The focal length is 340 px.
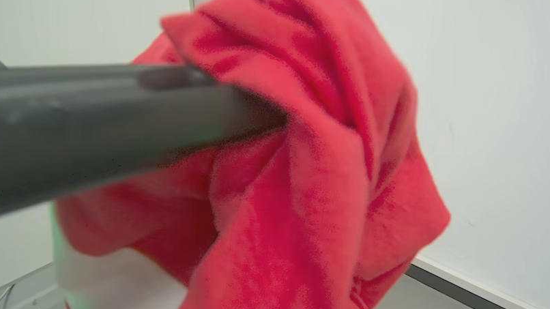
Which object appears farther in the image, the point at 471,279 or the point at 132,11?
the point at 132,11

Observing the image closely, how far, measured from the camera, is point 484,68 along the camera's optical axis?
20.36 inches

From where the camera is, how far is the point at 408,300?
1.985 feet

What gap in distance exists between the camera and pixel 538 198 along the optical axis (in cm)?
50.1

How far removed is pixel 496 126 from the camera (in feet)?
1.71

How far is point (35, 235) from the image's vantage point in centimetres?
62.0

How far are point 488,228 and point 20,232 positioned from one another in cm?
84.3

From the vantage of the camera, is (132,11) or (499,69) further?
(132,11)

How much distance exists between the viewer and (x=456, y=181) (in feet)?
1.89

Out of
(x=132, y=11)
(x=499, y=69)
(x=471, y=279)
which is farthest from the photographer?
(x=132, y=11)

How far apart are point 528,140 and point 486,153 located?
0.189 ft

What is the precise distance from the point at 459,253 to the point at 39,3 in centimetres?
86.7

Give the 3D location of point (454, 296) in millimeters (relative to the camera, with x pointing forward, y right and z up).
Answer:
(602, 334, -263)

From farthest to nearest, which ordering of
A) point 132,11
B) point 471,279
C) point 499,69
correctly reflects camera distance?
1. point 132,11
2. point 471,279
3. point 499,69

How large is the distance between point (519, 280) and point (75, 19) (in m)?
0.91

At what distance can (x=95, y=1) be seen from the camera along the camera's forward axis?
0.64 metres

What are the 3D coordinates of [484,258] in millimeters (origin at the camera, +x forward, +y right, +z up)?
(573, 365, -182)

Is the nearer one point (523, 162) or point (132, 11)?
point (523, 162)

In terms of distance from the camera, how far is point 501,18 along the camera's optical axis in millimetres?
490

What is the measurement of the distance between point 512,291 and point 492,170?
0.706 ft

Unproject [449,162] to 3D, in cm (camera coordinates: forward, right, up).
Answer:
(57.8, 29.6, -1.4)

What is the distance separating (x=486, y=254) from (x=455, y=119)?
0.789ft

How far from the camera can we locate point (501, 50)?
0.50 meters
